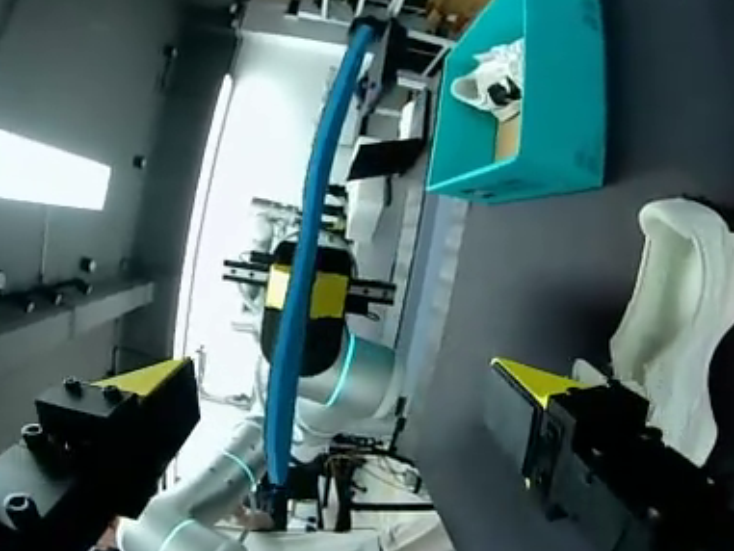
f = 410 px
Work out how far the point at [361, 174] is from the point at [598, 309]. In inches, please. 51.6 in.
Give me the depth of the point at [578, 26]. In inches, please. 16.6 in.
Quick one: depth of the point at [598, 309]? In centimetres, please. 44.3 cm.
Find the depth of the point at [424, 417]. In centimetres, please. 97.5 cm.
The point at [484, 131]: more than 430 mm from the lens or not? Yes.
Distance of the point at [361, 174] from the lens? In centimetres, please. 162.9 cm.
